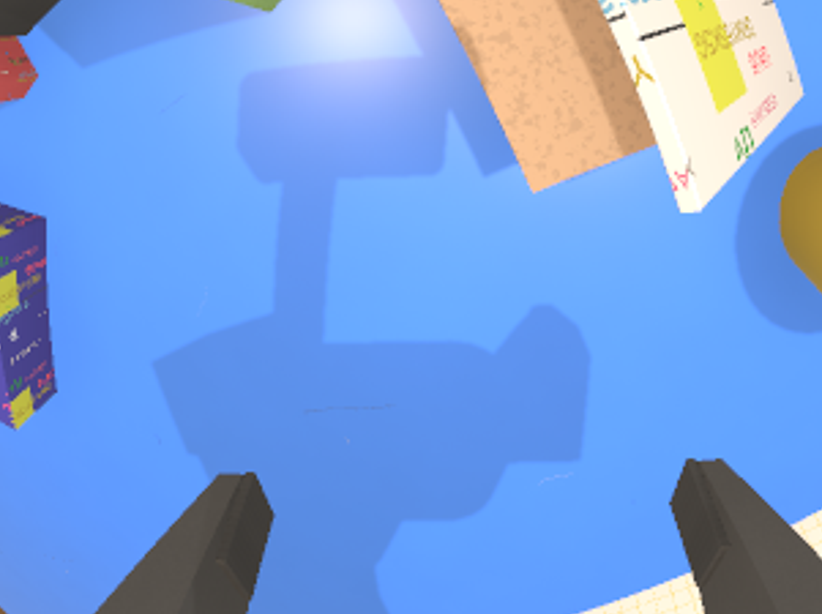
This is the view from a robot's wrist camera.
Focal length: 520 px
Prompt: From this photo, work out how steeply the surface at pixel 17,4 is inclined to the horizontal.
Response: 90 degrees

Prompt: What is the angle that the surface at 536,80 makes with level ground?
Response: 0 degrees

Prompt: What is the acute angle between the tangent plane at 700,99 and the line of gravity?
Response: 46 degrees

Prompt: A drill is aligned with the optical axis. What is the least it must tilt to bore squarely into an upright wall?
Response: 66 degrees

